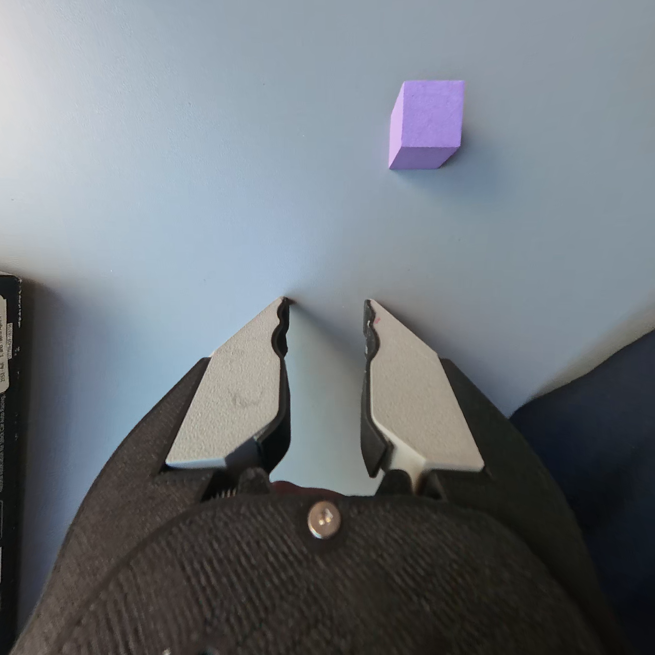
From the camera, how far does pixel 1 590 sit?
0.573ft

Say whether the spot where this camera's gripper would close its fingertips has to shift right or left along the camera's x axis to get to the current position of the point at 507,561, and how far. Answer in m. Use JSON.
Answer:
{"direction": "right", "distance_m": 0.030}

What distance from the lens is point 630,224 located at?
14.5 centimetres

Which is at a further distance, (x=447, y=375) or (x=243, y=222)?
(x=243, y=222)

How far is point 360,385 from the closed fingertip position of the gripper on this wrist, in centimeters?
5.5

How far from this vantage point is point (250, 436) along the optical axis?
0.221 ft

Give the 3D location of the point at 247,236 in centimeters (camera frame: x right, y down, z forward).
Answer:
(-4.3, -4.9, 14.8)

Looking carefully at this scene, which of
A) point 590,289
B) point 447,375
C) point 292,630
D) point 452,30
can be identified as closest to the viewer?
point 292,630

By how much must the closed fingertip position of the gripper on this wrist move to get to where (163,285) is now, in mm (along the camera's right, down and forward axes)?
(-91, -8, 0)

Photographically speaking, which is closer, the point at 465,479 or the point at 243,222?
the point at 465,479

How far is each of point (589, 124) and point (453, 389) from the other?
0.530 ft

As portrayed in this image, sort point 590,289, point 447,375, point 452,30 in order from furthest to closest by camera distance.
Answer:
point 590,289
point 452,30
point 447,375

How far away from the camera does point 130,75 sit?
0.13 m

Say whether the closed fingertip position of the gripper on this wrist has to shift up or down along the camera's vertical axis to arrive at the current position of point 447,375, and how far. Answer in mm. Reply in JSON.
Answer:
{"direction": "down", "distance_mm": 30}

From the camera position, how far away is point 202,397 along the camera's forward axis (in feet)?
0.26

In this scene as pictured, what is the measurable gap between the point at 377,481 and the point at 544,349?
127 mm

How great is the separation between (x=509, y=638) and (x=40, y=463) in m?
0.25

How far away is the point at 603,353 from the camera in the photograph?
0.16 m

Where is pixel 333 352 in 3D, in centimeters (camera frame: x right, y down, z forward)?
(0.3, 1.4, 16.0)

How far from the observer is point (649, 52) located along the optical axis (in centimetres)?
13.1

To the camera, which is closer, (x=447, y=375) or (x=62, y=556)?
(x=62, y=556)

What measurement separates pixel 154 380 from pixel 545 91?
0.842 feet

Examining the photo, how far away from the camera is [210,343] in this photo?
158mm

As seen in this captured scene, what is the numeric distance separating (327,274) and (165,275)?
0.293ft

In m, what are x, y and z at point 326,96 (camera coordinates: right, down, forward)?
(0.000, -0.114, 0.136)

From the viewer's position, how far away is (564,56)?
0.432 ft

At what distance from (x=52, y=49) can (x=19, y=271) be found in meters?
0.11
